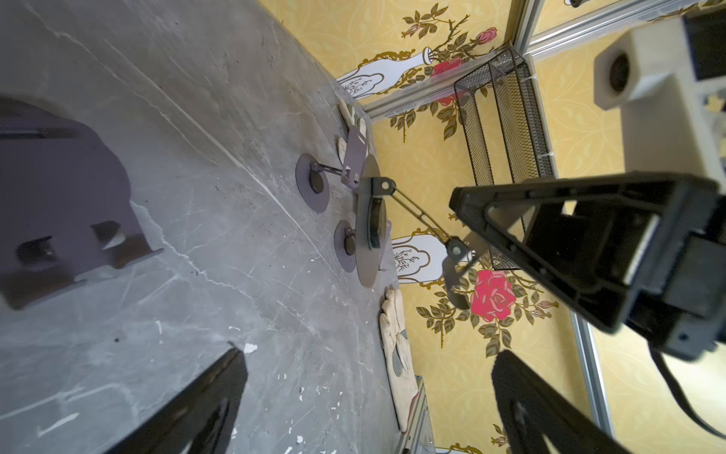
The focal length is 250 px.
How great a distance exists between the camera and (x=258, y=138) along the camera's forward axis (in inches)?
11.75

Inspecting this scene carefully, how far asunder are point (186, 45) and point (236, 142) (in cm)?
8.7

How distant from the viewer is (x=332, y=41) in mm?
484

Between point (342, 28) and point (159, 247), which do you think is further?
point (342, 28)

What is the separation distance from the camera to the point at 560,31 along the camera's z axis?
0.562m

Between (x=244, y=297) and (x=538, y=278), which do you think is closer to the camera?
(x=538, y=278)

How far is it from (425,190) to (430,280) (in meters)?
0.237

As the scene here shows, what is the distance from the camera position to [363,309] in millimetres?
466

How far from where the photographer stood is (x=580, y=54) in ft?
1.917

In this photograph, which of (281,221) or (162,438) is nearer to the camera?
(162,438)

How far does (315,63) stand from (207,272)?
413 mm

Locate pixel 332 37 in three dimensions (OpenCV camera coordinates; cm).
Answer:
(-5.9, -32.0, 47.4)

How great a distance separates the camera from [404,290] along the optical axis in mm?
739

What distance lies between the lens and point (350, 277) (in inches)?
17.45

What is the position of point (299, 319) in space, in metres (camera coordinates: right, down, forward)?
(-0.077, 0.111, 0.303)

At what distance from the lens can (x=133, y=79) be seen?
0.618 ft

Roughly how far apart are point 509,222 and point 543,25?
0.651 metres
